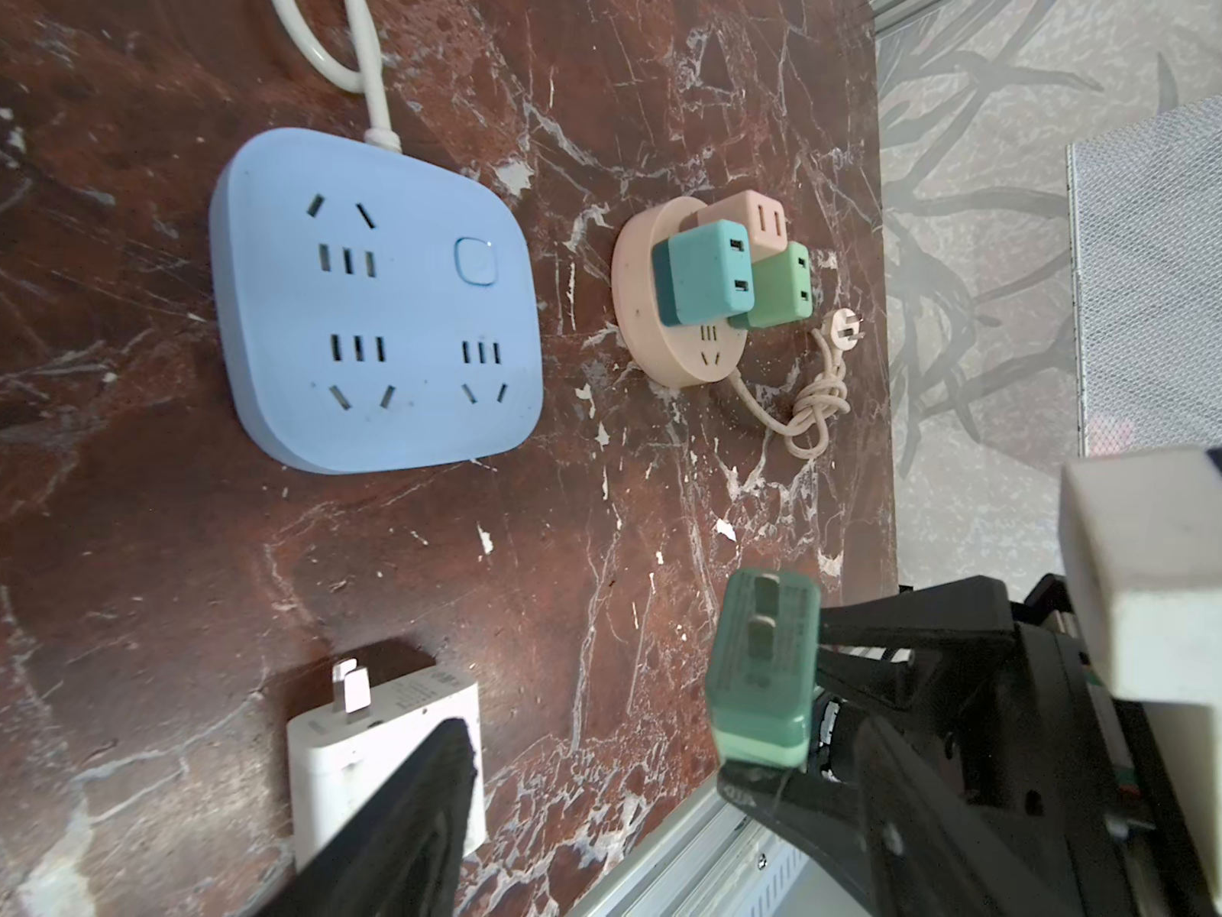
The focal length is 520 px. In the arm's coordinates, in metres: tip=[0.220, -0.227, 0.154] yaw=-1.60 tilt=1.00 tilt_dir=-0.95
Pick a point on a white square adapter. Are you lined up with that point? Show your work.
White square adapter: pixel (371, 265)
Where the gripper would land if lowered vertically: (348, 629)
Gap right in the image ≈ -0.009 m (measured parallel to the ground, though from here the point appears right of the landing spot)
Gap up in the image ≈ 0.113 m
Image right, in the arm's axes = (cos(yaw), sin(yaw)) = (cos(-1.60), sin(-1.60)) = (-0.029, -1.000)
Image up, in the arm's axes = (-sin(yaw), cos(yaw)) = (1.000, -0.029)
Move = gap right · image right + gap up · image up = -0.009 · (-0.029, -1.000) + 0.113 · (1.000, -0.029) = (0.113, 0.006) m
Target = tip + move = (0.220, -0.227) + (0.113, 0.006) = (0.333, -0.221) m
Length of the move = √(0.113² + 0.006²) = 0.113 m
Lined up (within 0.02 m)? 0.113 ≥ 0.02, so no
